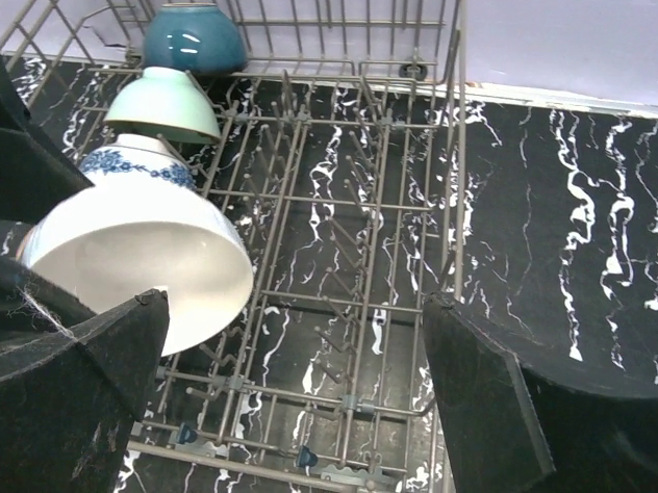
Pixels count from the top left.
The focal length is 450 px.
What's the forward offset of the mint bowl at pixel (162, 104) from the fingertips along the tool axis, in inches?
roughly 12.3in
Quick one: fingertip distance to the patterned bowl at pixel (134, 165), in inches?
roughly 12.0in
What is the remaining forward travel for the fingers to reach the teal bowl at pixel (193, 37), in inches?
roughly 16.1in
